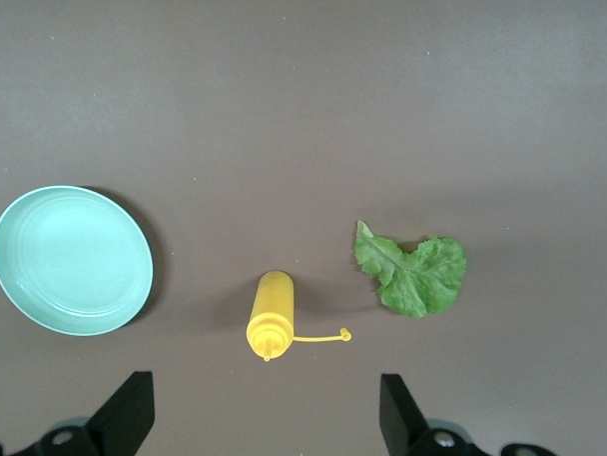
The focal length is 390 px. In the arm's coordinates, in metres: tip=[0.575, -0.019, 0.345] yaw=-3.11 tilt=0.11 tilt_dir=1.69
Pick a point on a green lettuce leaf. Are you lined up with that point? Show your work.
Green lettuce leaf: pixel (420, 280)
Spot straight below the gripper: (282, 227)
Gap right in the image ≈ 0.183 m
Gap up in the image ≈ -0.073 m
Image right, in the arm's axes = (cos(yaw), sin(yaw)) = (cos(-3.11), sin(-3.11)) = (-1.000, -0.032)
Image up, in the arm's axes = (-sin(yaw), cos(yaw)) = (0.032, -1.000)
Move = gap right · image right + gap up · image up = 0.183 · (-1.000, -0.032) + (-0.073) · (0.032, -1.000) = (-0.185, 0.067) m
Target = tip + move = (0.575, -0.019) + (-0.185, 0.067) = (0.390, 0.048) m
Length of the move = √((-0.185)² + 0.067²) = 0.197 m
Lined up (within 0.02 m)? 0.197 ≥ 0.02, so no
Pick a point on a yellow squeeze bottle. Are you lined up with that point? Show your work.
Yellow squeeze bottle: pixel (270, 329)
Spot straight below the gripper: (282, 227)
Gap right in the image ≈ -0.010 m
Gap up in the image ≈ -0.074 m
Image right, in the arm's axes = (cos(yaw), sin(yaw)) = (cos(-3.11), sin(-3.11)) = (-1.000, -0.032)
Image up, in the arm's axes = (-sin(yaw), cos(yaw)) = (0.032, -1.000)
Move = gap right · image right + gap up · image up = -0.010 · (-1.000, -0.032) + (-0.074) · (0.032, -1.000) = (0.008, 0.074) m
Target = tip + move = (0.575, -0.019) + (0.008, 0.074) = (0.583, 0.055) m
Length of the move = √(0.008² + 0.074²) = 0.074 m
Lined up (within 0.02 m)? 0.074 ≥ 0.02, so no
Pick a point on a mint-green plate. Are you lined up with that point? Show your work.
Mint-green plate: pixel (72, 257)
Spot straight below the gripper: (282, 227)
Gap right in the image ≈ -0.273 m
Gap up in the image ≈ -0.036 m
Image right, in the arm's axes = (cos(yaw), sin(yaw)) = (cos(-3.11), sin(-3.11)) = (-1.000, -0.032)
Image up, in the arm's axes = (-sin(yaw), cos(yaw)) = (0.032, -1.000)
Move = gap right · image right + gap up · image up = -0.273 · (-1.000, -0.032) + (-0.036) · (0.032, -1.000) = (0.272, 0.045) m
Target = tip + move = (0.575, -0.019) + (0.272, 0.045) = (0.847, 0.026) m
Length of the move = √(0.272² + 0.045²) = 0.276 m
Lined up (within 0.02 m)? 0.276 ≥ 0.02, so no
